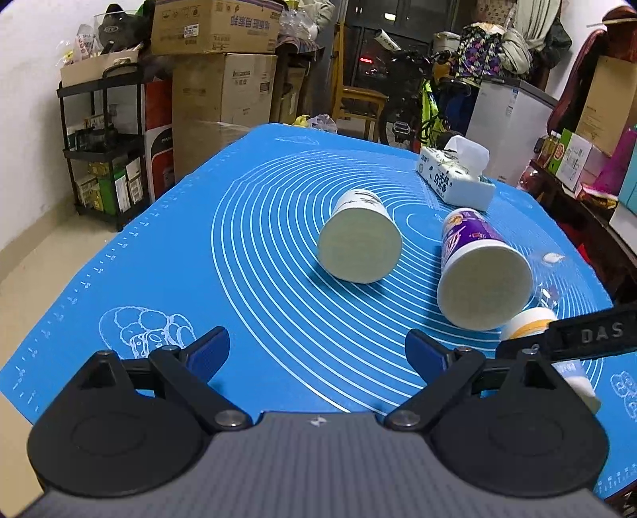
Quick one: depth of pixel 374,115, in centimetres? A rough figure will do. The camera is 216 centimetres from pixel 374,115.
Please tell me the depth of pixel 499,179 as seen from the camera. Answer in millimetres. Estimated at 1381 millimetres.
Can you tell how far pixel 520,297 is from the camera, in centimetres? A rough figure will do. Maybe 20 centimetres.
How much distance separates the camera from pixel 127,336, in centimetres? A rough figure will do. Its depth is about 17 centimetres.
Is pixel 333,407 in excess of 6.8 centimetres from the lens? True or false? true
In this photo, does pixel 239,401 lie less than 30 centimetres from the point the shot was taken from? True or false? true
